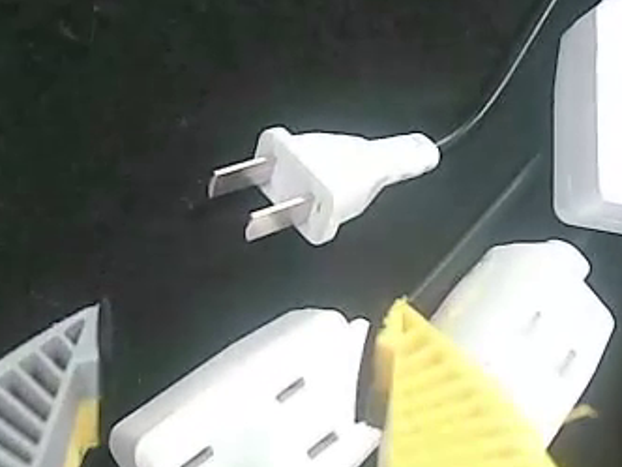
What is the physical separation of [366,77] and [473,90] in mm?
26

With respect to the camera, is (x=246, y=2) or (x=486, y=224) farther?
(x=486, y=224)

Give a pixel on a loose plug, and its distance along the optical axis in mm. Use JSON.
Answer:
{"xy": [326, 184], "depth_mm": 157}

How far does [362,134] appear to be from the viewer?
178 mm

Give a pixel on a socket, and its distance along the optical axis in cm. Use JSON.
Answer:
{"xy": [242, 458], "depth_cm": 14.5}

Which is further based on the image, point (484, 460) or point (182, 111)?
point (182, 111)

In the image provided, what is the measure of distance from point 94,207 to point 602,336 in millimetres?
105

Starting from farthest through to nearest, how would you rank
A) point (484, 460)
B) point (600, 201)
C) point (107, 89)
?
point (600, 201), point (107, 89), point (484, 460)

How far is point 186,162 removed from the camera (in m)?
0.162

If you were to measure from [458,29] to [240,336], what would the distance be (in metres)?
0.082

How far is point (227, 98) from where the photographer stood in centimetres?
16.6

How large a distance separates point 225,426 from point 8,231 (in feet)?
0.168

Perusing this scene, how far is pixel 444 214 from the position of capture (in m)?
0.186

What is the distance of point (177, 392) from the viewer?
14.7 cm

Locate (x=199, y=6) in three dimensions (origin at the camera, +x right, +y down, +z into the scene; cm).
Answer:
(-2.1, -4.4, 16.3)

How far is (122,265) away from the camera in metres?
0.156

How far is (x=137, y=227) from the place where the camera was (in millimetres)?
157

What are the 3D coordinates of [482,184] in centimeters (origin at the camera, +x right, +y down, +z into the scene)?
(3.6, -1.1, 19.1)

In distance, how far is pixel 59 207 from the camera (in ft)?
0.495
